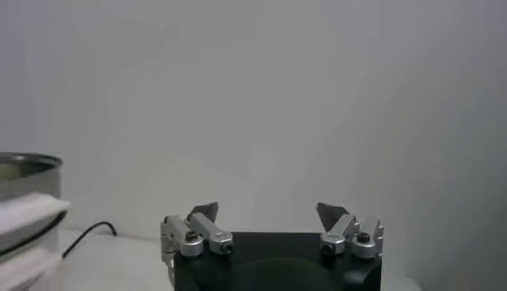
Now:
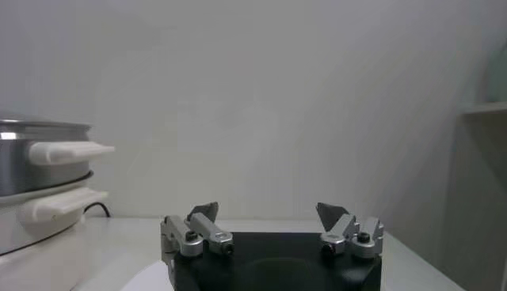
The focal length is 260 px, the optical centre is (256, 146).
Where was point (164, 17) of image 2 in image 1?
[171, 21]
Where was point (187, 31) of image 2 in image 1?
[195, 36]
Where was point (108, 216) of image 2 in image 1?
[115, 235]
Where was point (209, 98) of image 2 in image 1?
[218, 115]
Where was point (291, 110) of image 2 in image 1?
[315, 132]
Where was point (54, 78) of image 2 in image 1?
[64, 90]
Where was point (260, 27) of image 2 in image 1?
[280, 29]
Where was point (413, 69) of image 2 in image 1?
[492, 82]
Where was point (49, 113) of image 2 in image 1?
[61, 126]
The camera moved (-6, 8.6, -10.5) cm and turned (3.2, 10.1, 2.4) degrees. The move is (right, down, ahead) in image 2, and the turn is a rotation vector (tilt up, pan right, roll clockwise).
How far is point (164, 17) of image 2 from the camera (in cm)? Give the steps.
In image 1: (171, 21)
Lens distortion: small
With the camera's turn undone = (171, 21) rotated by (-3.2, -10.1, -2.4) degrees = (114, 34)
Disparity in x = 114 - 164 = -50 px
Pixels from centre = 114 - 256 = -142 px
Depth = (focal length * move right - pixels from centre * move ahead) / disparity = (260 * (-6) - (-142) * (-10.5)) / (-50) = (-1560 - 1491) / (-50) = -3051 / (-50) = 61.0 cm
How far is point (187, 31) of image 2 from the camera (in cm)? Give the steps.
In image 1: (195, 36)
Lens distortion: small
With the camera's turn undone = (195, 36) rotated by (-3.2, -10.1, -2.4) degrees = (141, 50)
Disparity in x = 141 - 187 = -46 px
Pixels from centre = 141 - 256 = -115 px
Depth = (focal length * move right - pixels from centre * move ahead) / disparity = (260 * (-6) - (-115) * (-10.5)) / (-46) = (-1560 - 1207.5) / (-46) = -2767.5 / (-46) = 60.2 cm
